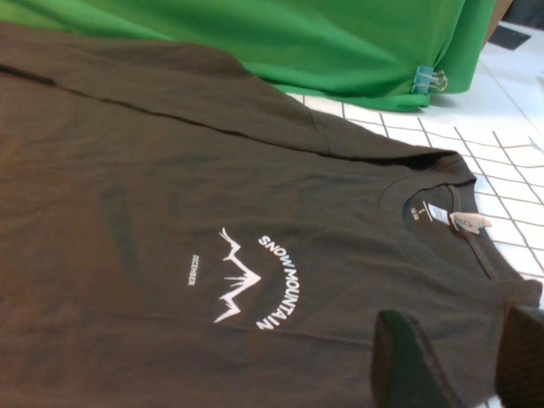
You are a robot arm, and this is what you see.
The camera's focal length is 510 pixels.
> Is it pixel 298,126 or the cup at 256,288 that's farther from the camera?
Cup not visible
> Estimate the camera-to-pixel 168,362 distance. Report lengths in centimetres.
28.6 cm
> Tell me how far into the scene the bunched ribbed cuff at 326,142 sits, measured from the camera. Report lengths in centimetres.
No bunched ribbed cuff in view
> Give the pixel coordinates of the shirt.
126,199
